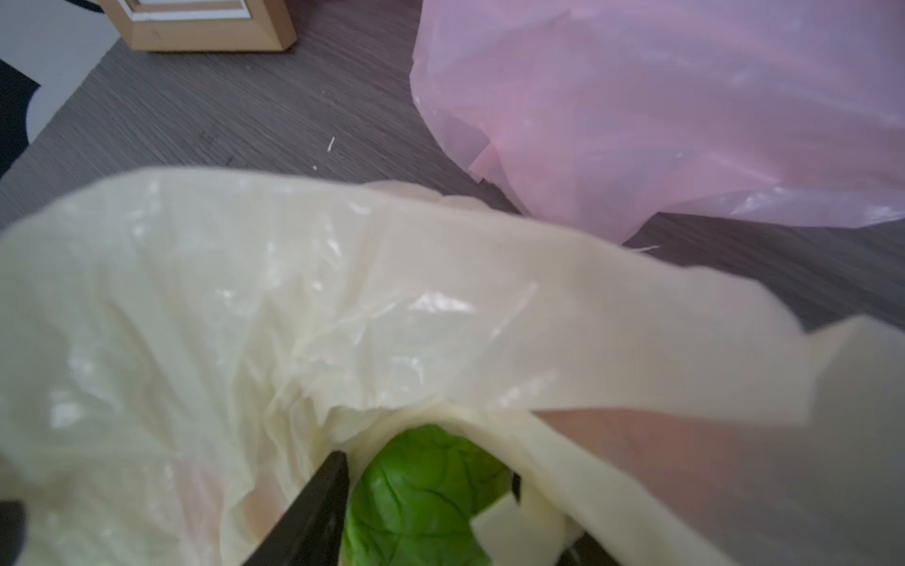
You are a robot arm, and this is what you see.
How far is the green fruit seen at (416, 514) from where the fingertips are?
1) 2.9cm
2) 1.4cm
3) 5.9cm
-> 2)
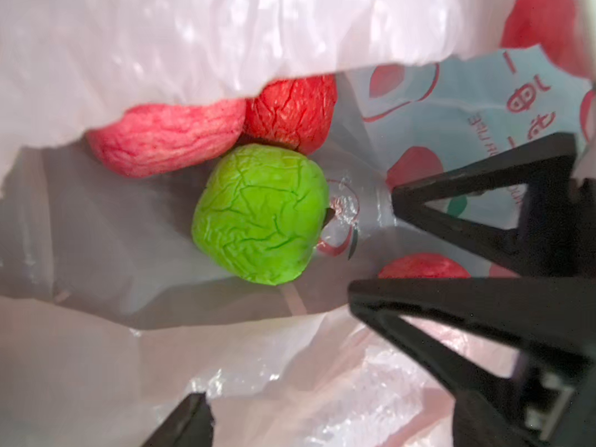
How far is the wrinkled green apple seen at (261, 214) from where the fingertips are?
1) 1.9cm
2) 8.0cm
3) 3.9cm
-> 2)
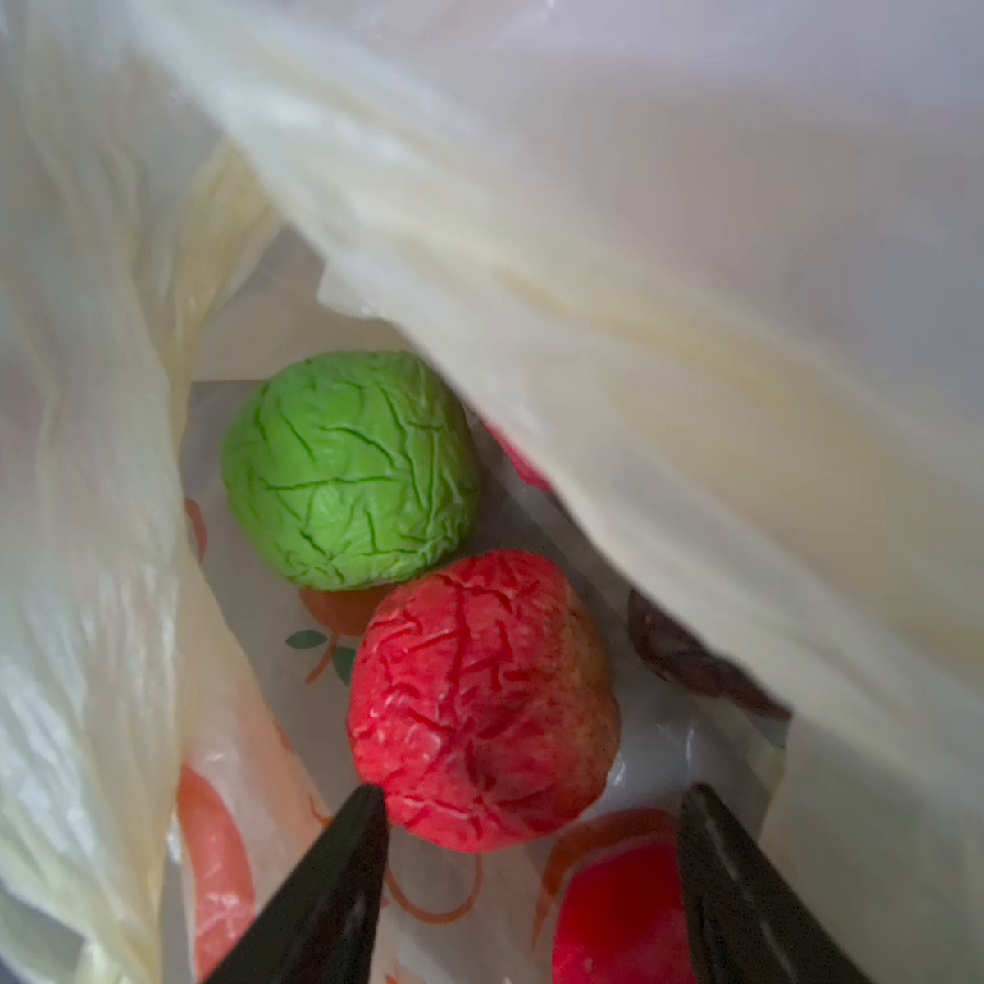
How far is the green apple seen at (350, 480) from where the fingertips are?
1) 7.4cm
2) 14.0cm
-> 1)
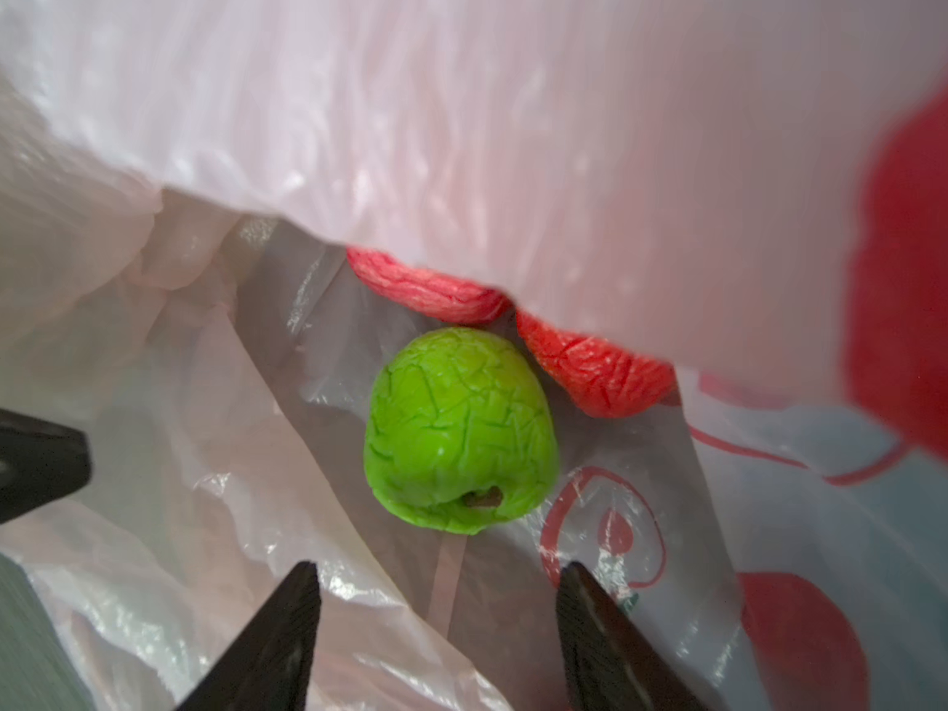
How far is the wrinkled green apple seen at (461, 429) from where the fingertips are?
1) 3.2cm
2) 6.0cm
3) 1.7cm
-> 1)
